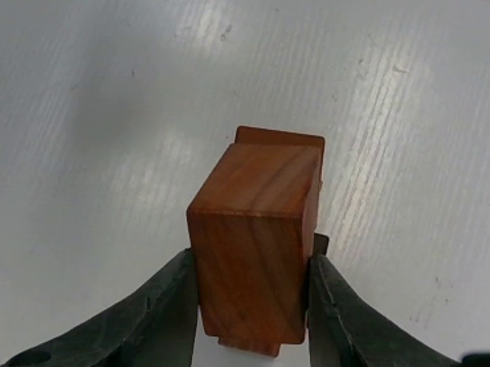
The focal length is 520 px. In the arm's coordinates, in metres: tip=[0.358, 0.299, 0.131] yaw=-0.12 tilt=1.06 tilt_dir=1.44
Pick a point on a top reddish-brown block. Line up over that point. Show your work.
Top reddish-brown block: pixel (250, 231)
Spot straight below the gripper: (253, 265)
Offset right in the picture ≈ 0.000 m
Offset up in the picture ≈ 0.007 m
Picture right, in the arm's axes = (cos(yaw), sin(yaw)) = (cos(-0.12), sin(-0.12)) = (0.993, -0.120)
Picture up, in the arm's axes = (-sin(yaw), cos(yaw)) = (0.120, 0.993)
Move = offset right × picture right + offset up × picture up = 0.000 × (0.993, -0.120) + 0.007 × (0.120, 0.993) = (0.001, 0.007) m
Goal = tip + move = (0.358, 0.299) + (0.001, 0.007) = (0.359, 0.306) m
Length of the move = √(0.001² + 0.007²) = 0.007 m
Already lined up (within 0.02 m)? 0.007 < 0.02, so yes
